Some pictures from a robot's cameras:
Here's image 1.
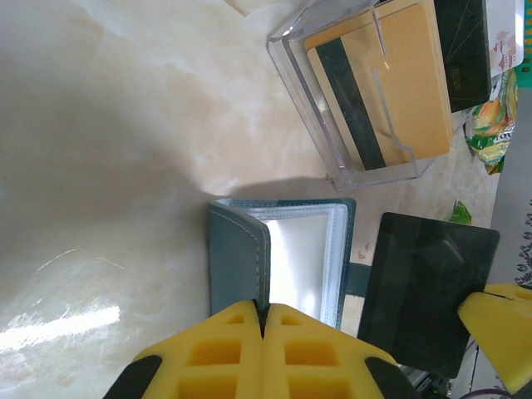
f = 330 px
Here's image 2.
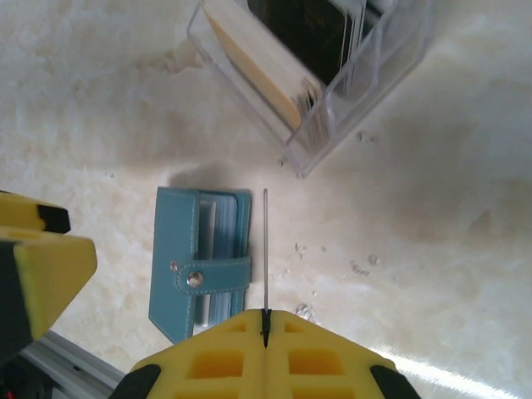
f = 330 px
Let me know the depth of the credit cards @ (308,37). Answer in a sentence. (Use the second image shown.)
The camera is separated from the credit cards @ (308,37) by 16.6 centimeters.

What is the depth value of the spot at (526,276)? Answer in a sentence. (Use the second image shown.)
The spot at (526,276) has a depth from the camera of 15.3 centimeters.

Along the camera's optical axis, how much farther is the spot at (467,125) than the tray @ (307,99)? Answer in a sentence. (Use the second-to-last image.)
Compared with the tray @ (307,99), the spot at (467,125) is farther from the lens by 18.3 centimeters.

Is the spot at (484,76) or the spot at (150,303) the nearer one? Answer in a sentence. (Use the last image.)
In the depth comparison of the spot at (484,76) and the spot at (150,303), the closer one is the spot at (484,76).

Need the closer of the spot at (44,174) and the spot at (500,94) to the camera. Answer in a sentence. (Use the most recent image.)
Between the spot at (500,94) and the spot at (44,174), the nearer to the camera turns out to be the spot at (500,94).

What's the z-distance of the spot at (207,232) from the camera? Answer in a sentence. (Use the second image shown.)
The estimated depth of the spot at (207,232) from the camera is 21.3 centimeters.

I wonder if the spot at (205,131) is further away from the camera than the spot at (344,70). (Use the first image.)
nope

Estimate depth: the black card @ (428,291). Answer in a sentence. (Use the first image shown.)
The range from the camera to the black card @ (428,291) is 16.8 centimeters.

